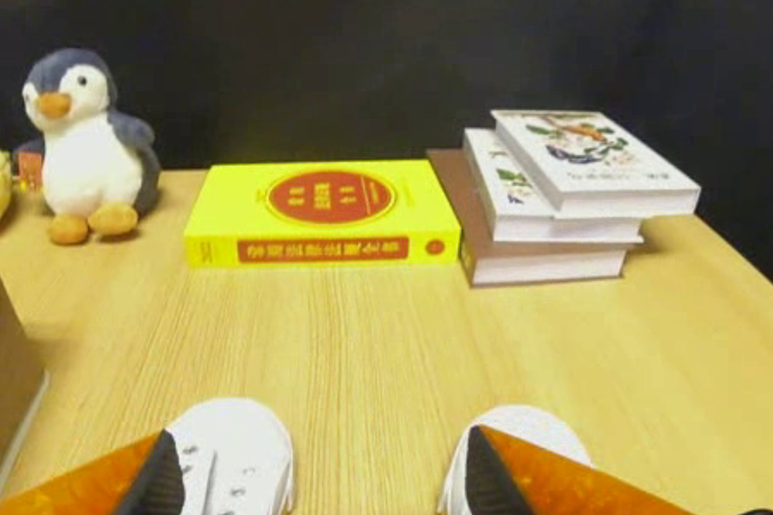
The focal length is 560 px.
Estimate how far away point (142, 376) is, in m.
0.388
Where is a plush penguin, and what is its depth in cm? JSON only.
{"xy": [98, 167], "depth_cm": 56.4}
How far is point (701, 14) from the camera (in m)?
0.654
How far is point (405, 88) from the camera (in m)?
0.761
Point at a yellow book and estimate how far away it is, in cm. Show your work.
Pixel: (281, 210)
Opposite edges: (189, 215), (451, 210)
Span in the image = sqrt((451 - 189)**2 + (215 - 210)**2) = 262 px
Actual span ~ 26.4 cm
Distance from the camera = focal length * actual span / span in the image = 560 * 26.4 / 262 = 56.4 cm
